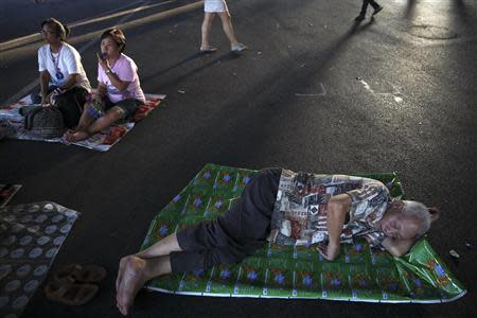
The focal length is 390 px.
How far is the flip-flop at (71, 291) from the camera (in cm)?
238.5
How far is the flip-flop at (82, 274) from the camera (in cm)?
250.4
